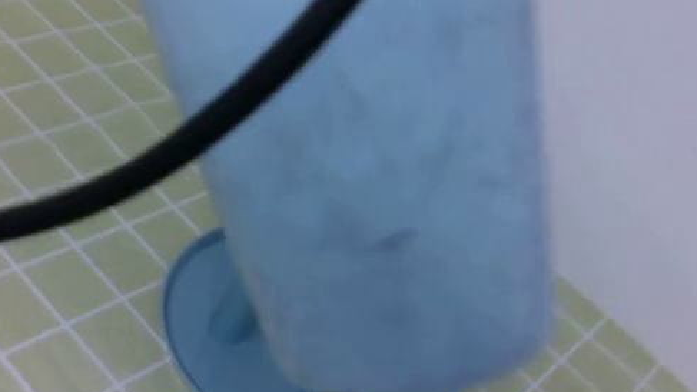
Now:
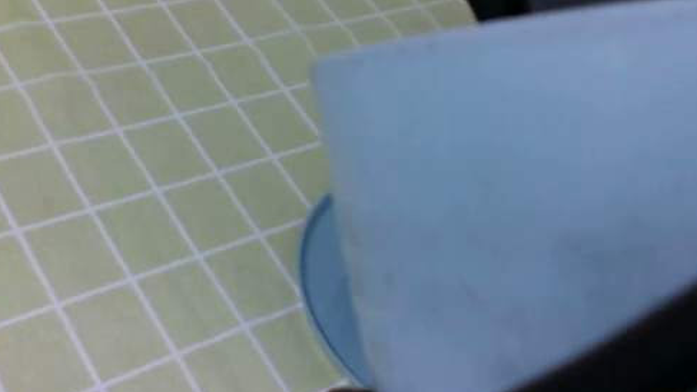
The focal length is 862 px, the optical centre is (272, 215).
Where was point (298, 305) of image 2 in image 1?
[167, 359]
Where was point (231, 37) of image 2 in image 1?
[71, 118]
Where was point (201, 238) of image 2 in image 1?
[65, 307]
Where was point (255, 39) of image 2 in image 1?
[95, 117]
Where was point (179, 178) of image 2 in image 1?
[37, 253]
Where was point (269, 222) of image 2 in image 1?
[130, 285]
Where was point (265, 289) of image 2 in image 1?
[133, 348]
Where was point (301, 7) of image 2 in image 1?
[134, 85]
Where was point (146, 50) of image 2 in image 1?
out of view
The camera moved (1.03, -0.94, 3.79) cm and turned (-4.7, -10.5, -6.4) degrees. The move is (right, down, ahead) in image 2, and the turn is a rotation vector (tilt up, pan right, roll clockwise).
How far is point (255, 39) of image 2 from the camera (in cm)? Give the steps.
Match in image 1: (95, 117)
Lens distortion: small
With the camera's turn undone = (95, 117) rotated by (4.7, 10.5, 6.4) degrees = (270, 37)
Disparity in x = 270 - 255 = 15 px
Pixels from centre = 270 - 272 = -2 px
Depth = (focal length * move right - pixels from centre * move ahead) / disparity = (862 * 1.03 - (-2) * 3.79) / 15 = (887.86 - (-7.58)) / 15 = 895.44 / 15 = 59.7 cm
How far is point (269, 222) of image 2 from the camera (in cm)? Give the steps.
Match in image 1: (130, 285)
Lens distortion: small
With the camera's turn undone = (130, 285) rotated by (4.7, 10.5, 6.4) degrees = (286, 206)
Disparity in x = 286 - 269 = 17 px
Pixels from centre = 286 - 272 = 14 px
Depth = (focal length * move right - pixels from centre * move ahead) / disparity = (862 * 1.03 - 14 * 3.79) / 17 = (887.86 - 53.06) / 17 = 834.8 / 17 = 49.1 cm
